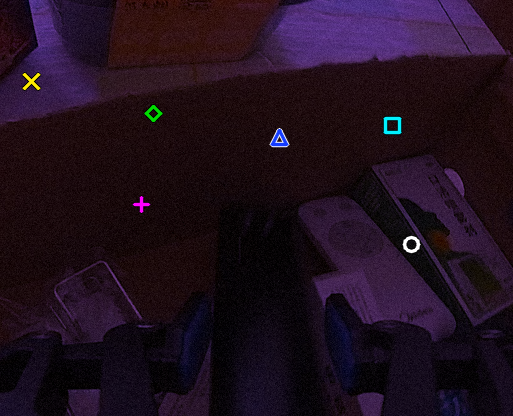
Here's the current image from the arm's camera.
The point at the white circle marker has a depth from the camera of 262mm.
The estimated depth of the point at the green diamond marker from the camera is 156mm.
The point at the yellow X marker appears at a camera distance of 289mm.
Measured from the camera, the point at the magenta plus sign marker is 203mm away.
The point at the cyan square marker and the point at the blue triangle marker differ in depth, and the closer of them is the point at the blue triangle marker.
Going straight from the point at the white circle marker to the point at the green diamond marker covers 171mm.
